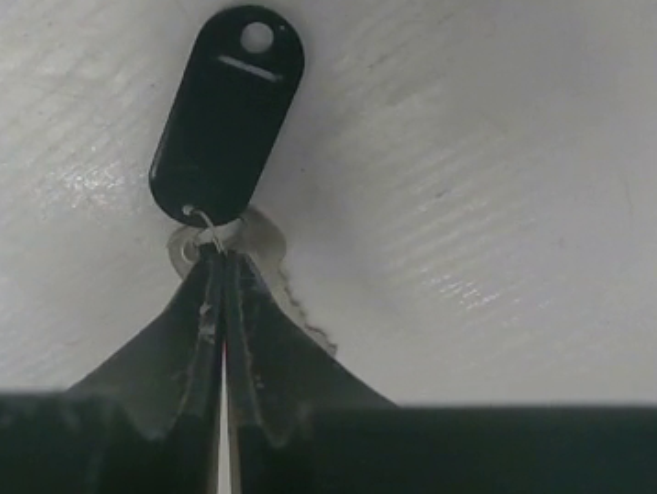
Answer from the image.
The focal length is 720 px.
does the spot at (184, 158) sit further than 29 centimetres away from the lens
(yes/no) no
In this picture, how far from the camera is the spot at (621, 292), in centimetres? around 17.6 centimetres
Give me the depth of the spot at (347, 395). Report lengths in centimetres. around 8.0 centimetres
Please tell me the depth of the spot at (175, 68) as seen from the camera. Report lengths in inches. around 5.4 inches
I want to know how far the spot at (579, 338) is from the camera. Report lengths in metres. around 0.182 metres
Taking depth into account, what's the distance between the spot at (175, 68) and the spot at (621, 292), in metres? around 0.113 metres
